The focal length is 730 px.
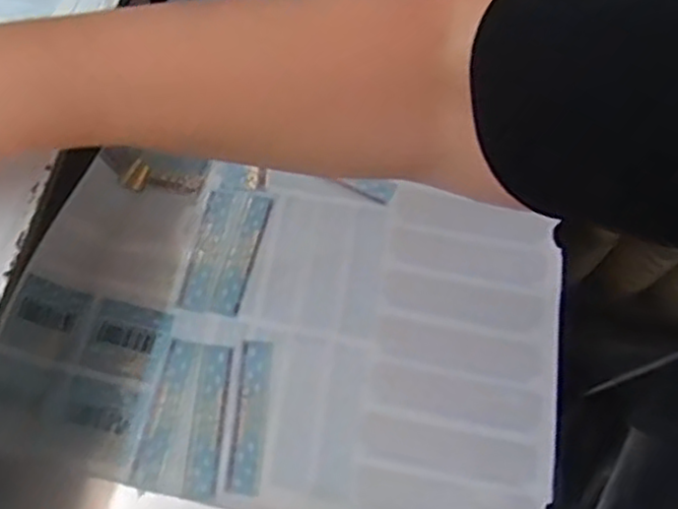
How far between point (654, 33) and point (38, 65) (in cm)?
24.5

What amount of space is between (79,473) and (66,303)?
0.099 metres

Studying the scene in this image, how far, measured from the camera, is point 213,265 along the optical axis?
0.464 metres

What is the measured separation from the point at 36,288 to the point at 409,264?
232 mm

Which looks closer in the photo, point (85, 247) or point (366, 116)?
point (366, 116)

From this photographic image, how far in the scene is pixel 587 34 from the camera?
1.004 feet

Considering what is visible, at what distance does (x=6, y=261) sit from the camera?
0.328 meters

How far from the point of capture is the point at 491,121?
1.234ft

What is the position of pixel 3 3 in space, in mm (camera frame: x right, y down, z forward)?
(-187, -139, 376)

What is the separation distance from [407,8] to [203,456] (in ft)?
0.894

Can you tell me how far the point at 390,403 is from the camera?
438mm

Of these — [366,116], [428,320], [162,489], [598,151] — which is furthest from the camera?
[428,320]

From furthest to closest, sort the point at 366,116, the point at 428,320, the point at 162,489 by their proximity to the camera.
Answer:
the point at 428,320
the point at 162,489
the point at 366,116

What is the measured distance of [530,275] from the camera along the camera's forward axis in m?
0.463

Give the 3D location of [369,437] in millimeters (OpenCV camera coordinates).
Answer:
(16, 102, 430)

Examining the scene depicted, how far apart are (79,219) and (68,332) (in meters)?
0.072

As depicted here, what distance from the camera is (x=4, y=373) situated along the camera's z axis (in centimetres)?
42.3

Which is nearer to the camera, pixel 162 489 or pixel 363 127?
pixel 363 127

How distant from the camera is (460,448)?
0.431m

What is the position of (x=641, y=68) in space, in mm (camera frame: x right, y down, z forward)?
(126, -79, 313)

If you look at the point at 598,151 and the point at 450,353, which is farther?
the point at 450,353

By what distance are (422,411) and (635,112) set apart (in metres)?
0.203

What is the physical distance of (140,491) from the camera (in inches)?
16.32
